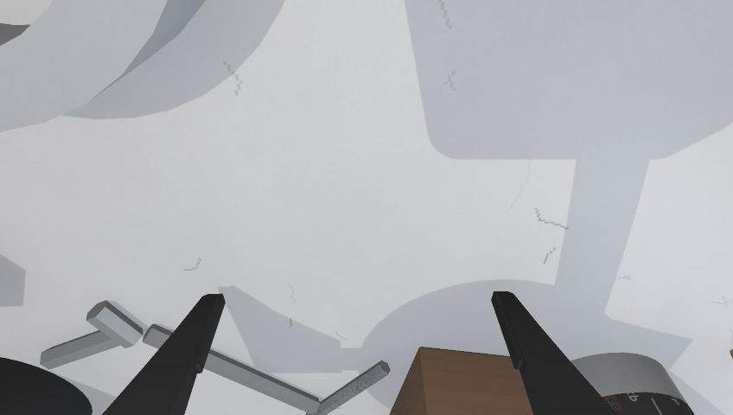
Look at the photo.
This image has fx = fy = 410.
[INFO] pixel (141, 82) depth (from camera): 8.7 cm
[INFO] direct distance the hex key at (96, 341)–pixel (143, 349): 1.7 cm
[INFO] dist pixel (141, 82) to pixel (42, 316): 9.8 cm
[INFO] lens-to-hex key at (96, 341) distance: 13.3 cm
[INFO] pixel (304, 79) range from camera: 8.7 cm
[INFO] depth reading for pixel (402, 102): 9.0 cm
